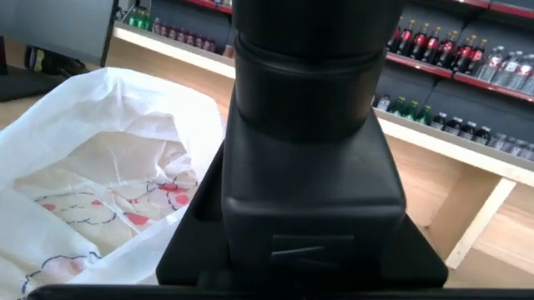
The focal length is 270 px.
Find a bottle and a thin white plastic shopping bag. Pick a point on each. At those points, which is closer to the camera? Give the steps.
Bottle: pixel (420, 38), depth ≈ 174.7 cm
Thin white plastic shopping bag: pixel (108, 150), depth ≈ 40.7 cm
Comparison: 40.7 < 174.7
Answer: thin white plastic shopping bag
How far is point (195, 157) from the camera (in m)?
0.391
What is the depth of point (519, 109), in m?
1.738
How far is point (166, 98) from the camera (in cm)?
38.4
